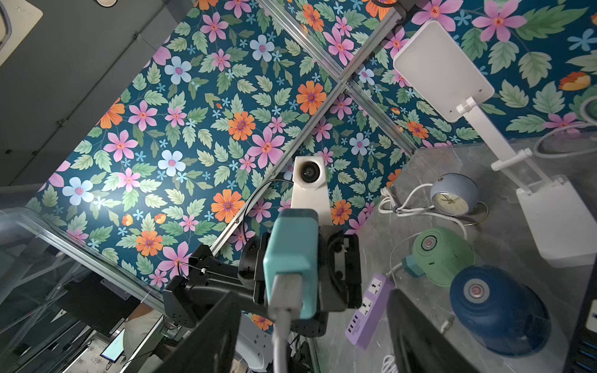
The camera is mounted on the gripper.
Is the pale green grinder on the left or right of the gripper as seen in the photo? right
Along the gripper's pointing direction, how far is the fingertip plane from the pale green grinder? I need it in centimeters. 19.1
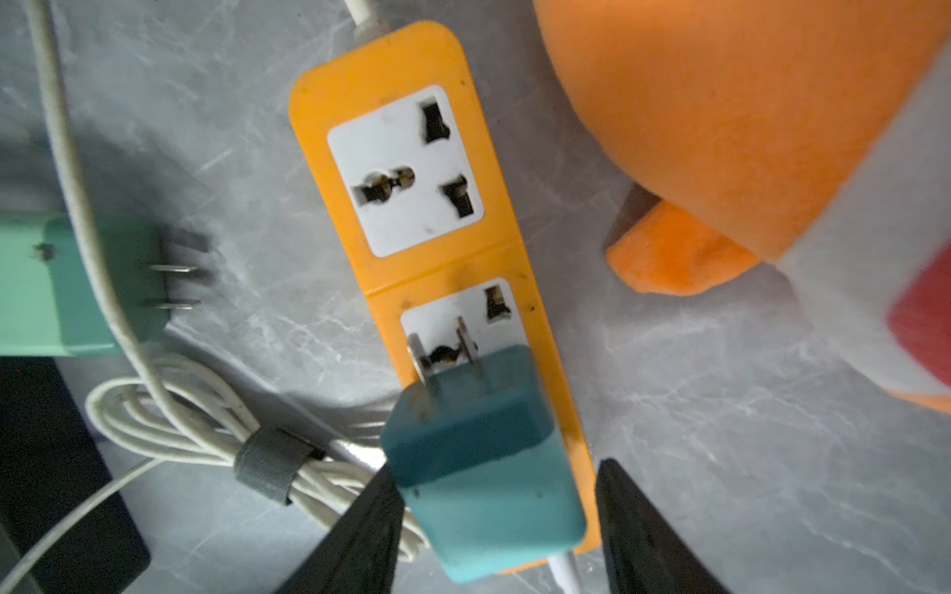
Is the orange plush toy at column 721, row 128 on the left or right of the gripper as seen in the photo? right
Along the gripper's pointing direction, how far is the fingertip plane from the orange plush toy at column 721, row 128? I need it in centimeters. 1.4
